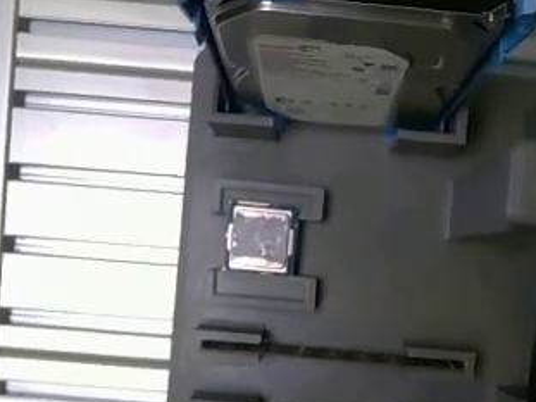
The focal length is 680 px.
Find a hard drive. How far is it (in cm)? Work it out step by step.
Position in the image: (336, 40)
Edges: (190, 15), (505, 55)
Apparent span = √((505 − 190)² + (55 − 15)²) = 318 px
True span ≈ 11.2 cm
Distance = focal length × true span / apparent span = 680 × 11.2 / 318 = 23.9 cm
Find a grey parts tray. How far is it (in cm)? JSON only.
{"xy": [393, 328], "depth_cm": 36.8}
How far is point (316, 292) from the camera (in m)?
0.362
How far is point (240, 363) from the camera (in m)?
0.365
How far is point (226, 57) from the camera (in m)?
0.269
